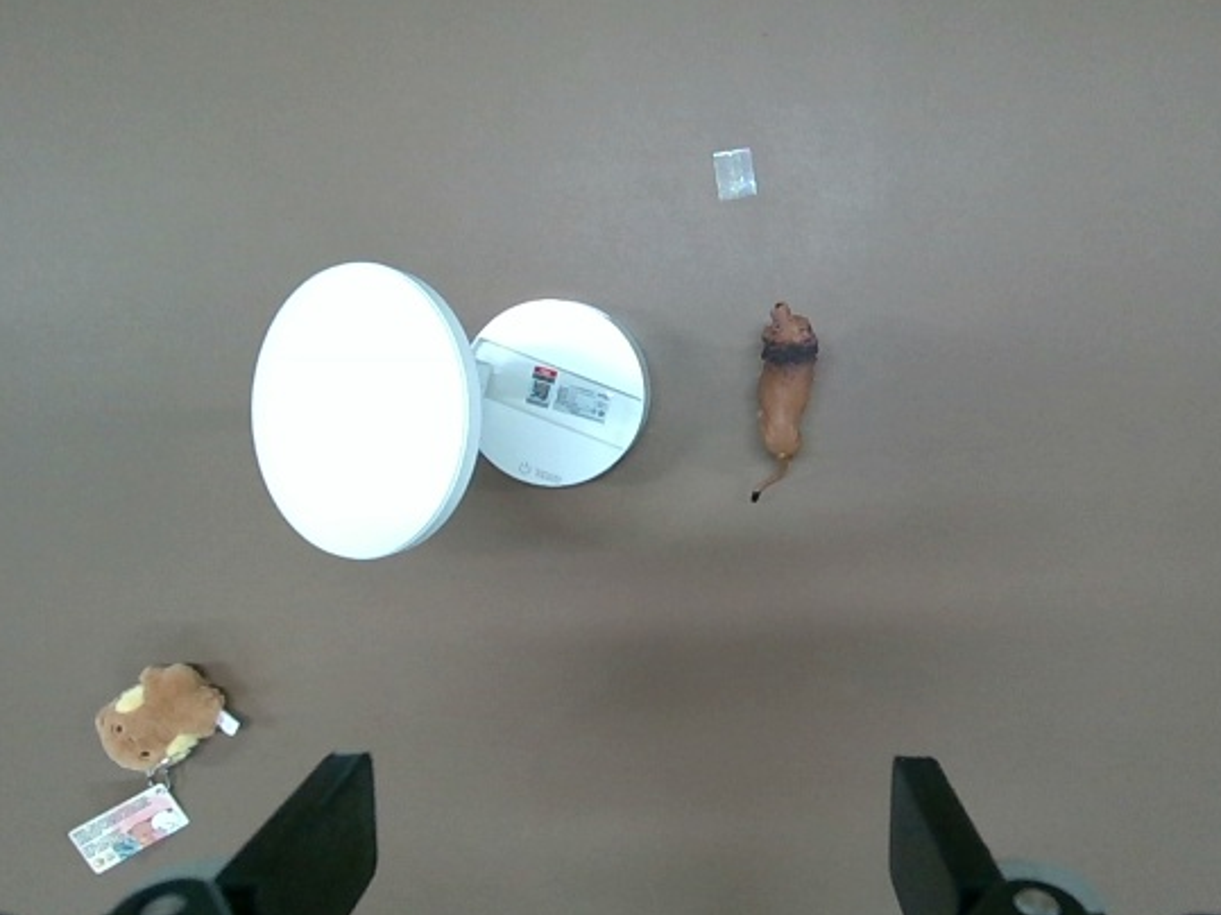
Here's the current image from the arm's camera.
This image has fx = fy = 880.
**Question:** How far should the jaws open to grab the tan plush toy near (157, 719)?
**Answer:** 3.1 inches

